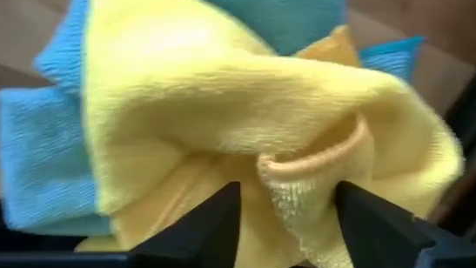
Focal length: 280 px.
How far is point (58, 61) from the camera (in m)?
0.10
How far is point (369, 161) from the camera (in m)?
0.10
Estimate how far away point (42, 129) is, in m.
0.12
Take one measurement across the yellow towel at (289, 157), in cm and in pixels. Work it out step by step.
Real size ≈ 13.8 cm
Edge pixels: (85, 110), (439, 193)
Size in pixels = sqrt((439 - 85)^2 + (193 - 110)^2) = 364 px
